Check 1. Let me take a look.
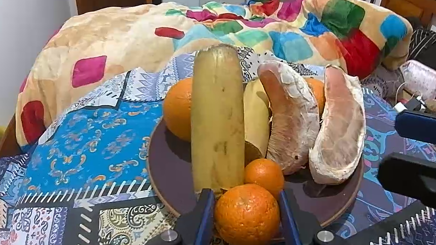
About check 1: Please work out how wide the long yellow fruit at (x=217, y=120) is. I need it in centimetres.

3.5

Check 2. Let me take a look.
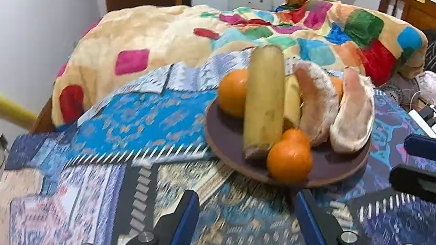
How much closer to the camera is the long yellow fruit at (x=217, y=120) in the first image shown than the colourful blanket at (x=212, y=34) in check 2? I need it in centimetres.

45.7

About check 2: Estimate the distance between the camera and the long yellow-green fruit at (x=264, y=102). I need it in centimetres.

18.9

